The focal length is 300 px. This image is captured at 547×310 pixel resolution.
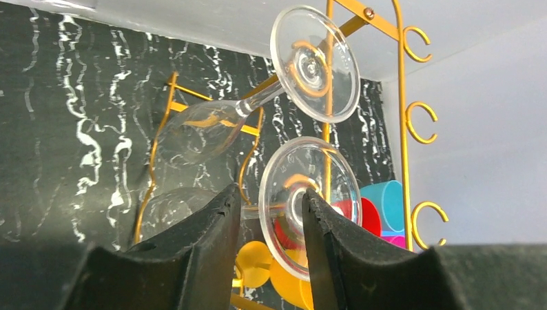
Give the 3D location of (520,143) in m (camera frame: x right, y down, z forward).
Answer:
(0.530, -0.024, 0.628)

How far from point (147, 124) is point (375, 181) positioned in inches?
21.65

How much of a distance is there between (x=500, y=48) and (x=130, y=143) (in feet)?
2.561

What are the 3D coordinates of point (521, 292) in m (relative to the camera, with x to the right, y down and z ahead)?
(0.026, 0.014, 0.030)

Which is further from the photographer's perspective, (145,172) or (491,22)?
(491,22)

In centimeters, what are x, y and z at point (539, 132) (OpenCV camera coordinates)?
(54.9, -4.6, 60.5)

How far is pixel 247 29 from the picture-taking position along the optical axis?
1.700 feet

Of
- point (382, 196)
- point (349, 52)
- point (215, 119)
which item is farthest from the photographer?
point (382, 196)

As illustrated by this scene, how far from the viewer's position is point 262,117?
57.1cm

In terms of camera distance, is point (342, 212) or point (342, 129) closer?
point (342, 212)

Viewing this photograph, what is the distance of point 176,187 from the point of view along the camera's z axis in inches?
17.61

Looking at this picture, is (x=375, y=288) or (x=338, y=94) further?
(x=338, y=94)

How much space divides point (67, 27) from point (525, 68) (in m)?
0.845

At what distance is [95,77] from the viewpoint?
408 millimetres

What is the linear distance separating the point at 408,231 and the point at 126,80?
41.7 centimetres

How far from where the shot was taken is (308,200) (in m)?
0.120

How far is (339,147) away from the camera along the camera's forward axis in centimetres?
69.1

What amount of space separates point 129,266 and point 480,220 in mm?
833

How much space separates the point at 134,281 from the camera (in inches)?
1.71

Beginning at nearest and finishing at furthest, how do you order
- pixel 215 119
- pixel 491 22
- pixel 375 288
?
1. pixel 375 288
2. pixel 215 119
3. pixel 491 22

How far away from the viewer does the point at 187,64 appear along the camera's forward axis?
1.630 ft

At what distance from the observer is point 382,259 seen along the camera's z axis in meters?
0.040

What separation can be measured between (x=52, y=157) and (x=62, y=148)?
1.5cm
